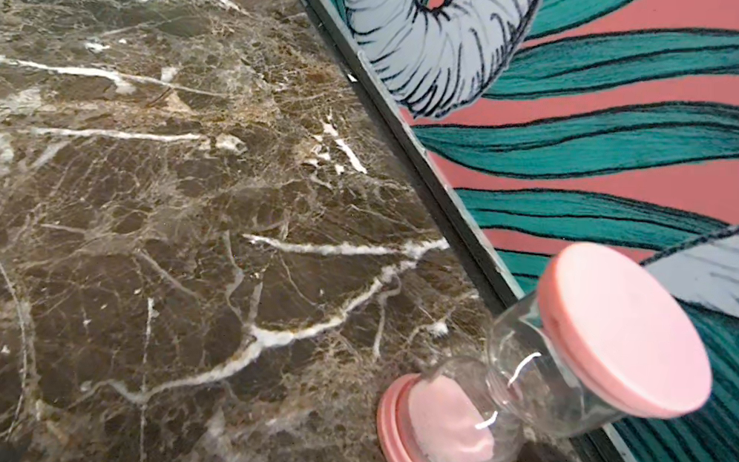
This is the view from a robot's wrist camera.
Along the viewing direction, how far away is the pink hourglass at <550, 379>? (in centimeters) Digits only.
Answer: 15.2
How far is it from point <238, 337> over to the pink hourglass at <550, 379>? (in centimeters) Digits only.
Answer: 11.1
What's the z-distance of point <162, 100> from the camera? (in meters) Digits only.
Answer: 0.249
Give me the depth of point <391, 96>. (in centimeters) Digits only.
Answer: 43.5
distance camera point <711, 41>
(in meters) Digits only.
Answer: 0.267
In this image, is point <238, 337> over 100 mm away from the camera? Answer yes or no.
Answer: yes
